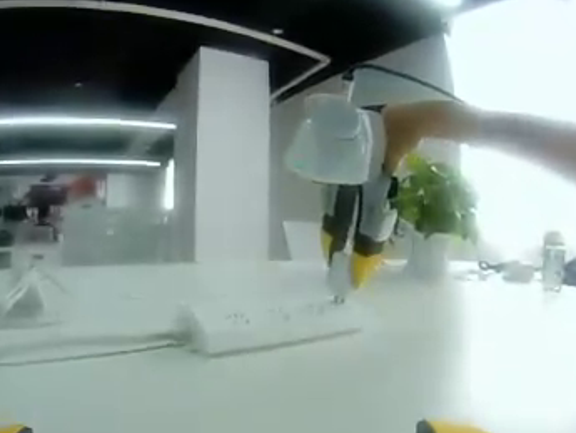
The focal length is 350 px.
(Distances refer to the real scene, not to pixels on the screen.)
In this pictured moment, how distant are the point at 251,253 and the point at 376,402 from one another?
9.349 ft

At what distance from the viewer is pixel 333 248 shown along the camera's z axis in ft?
1.35

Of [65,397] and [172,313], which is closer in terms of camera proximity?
[65,397]

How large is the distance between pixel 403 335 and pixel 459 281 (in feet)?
1.91

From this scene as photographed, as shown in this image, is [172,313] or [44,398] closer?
[44,398]

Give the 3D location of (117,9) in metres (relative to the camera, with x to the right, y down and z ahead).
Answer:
(-1.278, -1.786, 2.336)

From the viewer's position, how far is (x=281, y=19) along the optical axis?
2720 mm

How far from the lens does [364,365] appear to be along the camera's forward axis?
28.7 centimetres

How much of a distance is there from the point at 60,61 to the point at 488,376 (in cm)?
392.5

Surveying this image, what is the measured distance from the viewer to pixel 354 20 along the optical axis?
264.9 cm

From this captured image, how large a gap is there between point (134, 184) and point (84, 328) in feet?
14.10

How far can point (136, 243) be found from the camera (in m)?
1.29

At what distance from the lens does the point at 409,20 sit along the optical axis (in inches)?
97.45

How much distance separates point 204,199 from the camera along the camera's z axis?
9.368 ft

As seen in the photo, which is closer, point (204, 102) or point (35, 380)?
point (35, 380)

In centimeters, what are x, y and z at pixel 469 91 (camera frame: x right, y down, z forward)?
(128.9, -88.4, 212.3)

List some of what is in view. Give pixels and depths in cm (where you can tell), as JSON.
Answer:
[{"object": "strip", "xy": [267, 326], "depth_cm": 32.5}, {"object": "potted plant", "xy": [438, 203], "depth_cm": 96.1}, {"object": "coiled white cable", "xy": [25, 315]}]

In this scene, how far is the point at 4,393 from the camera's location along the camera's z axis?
0.15 metres
